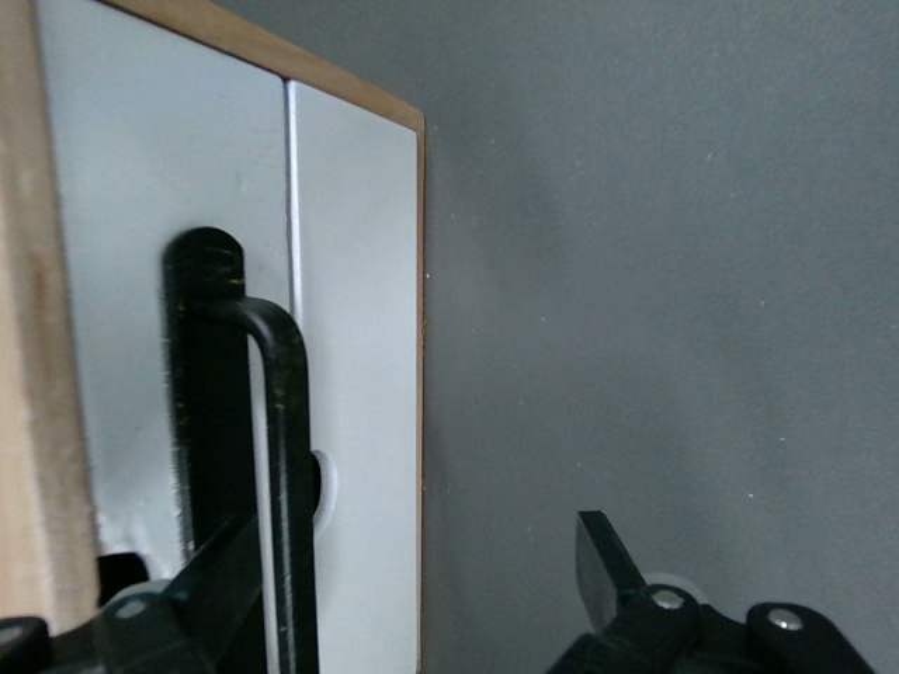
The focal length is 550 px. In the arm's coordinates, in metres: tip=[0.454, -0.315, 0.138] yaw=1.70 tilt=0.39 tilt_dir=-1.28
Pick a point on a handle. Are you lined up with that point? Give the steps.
Handle: at (287, 450)
Spot straight below the gripper: (537, 417)
Offset right in the picture ≈ -0.030 m
Offset up in the picture ≈ 0.034 m, after correcting for the viewing angle (in raw pixels, the point is below the landing spot)
Picture right, in the arm's axes = (cos(yaw), sin(yaw)) = (cos(1.70), sin(1.70)) = (-0.129, 0.992)
Picture up, in the arm's axes = (-sin(yaw), cos(yaw)) = (-0.992, -0.129)
Move = offset right × picture right + offset up × picture up = -0.030 × (-0.129, 0.992) + 0.034 × (-0.992, -0.129) = (-0.030, -0.034) m
Goal = tip + move = (0.454, -0.315) + (-0.030, -0.034) = (0.424, -0.349) m
Distance to move = √((-0.030)² + (-0.034)²) = 0.045 m
Lined up (within 0.02 m)? 0.045 ≥ 0.02, so no
